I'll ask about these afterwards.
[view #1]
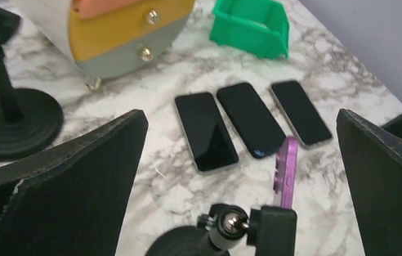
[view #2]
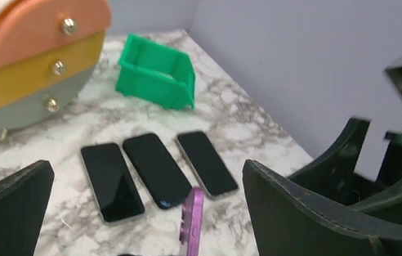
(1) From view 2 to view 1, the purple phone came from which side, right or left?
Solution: left
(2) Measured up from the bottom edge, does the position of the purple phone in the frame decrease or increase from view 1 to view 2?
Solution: decrease
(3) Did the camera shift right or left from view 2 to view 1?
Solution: left
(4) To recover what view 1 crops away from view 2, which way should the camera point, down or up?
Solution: up
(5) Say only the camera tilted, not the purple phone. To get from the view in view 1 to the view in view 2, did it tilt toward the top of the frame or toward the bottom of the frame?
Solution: toward the top of the frame
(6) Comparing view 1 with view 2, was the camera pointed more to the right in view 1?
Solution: no
